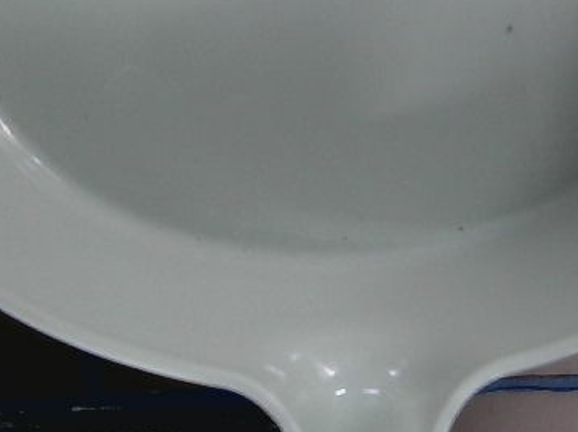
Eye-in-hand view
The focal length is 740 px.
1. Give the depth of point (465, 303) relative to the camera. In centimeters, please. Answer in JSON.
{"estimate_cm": 16.9}
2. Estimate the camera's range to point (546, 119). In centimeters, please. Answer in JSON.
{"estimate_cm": 19.8}
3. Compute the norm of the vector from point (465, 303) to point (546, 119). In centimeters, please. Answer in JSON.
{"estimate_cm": 6.1}
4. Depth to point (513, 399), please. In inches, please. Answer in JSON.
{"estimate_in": 12.0}
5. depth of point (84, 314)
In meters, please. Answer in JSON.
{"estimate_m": 0.152}
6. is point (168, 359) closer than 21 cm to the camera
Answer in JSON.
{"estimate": true}
